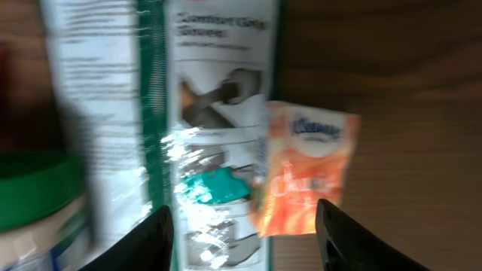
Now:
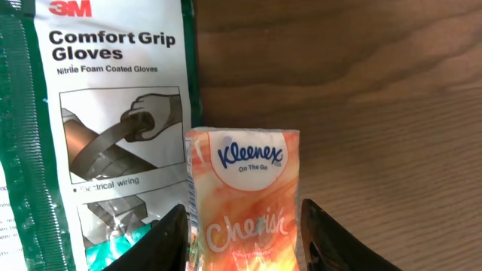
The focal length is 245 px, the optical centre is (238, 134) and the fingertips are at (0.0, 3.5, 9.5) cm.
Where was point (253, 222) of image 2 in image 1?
[308, 181]
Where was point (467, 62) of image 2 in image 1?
out of view
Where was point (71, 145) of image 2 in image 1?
[181, 100]
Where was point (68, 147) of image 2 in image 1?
[180, 102]
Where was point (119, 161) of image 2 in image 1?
[213, 117]
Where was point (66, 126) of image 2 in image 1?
[180, 86]
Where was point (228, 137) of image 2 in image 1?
[300, 112]
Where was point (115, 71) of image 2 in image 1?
[218, 48]
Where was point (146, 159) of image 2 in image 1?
[231, 119]
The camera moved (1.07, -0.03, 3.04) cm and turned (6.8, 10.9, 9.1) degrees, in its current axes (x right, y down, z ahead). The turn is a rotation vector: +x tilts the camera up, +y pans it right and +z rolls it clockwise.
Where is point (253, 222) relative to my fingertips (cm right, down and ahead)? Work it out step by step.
Same point in image 1: (308, 181)
Lens distortion: small
Corrected for the turn = (308, 181) rotated by (-6.8, -10.9, -9.1) degrees = (270, 201)
Parallax in y = 201 - 222 = -21 px
Pixels from centre = 201 - 134 = 67 px
Depth = (focal length · move down - pixels from centre · move ahead) / parallax = (245 · (-0.03) - 67 · 3.04) / (-21) = (-7.35 - 203.68) / (-21) = -211.03 / (-21) = 10.0 cm
Right of the camera = (x - centre x) · depth / focal length = (253 - 238) · 10.0 / 245 = 0.6 cm
Down from the camera = (y - centre y) · depth / focal length = (222 - 134) · 10.0 / 245 = 3.6 cm
Offset = (right, down, depth) - fingertips = (0.6, 3.6, 10.0) - (0.0, 3.5, 9.5) = (0.6, 0.1, 0.5) cm
Between the fingers? yes
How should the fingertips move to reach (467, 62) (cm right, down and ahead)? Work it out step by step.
Same point in image 1: out of view, so can't triangulate
Depth ≈ 16.7 cm
Right of the camera ≈ 15.8 cm
Down from the camera ≈ -5.0 cm
Offset = (right, down, depth) - fingertips = (15.8, -5.0, 16.7) - (0.0, 3.5, 9.5) = (15.8, -8.5, 7.2) cm
Between the fingers? no
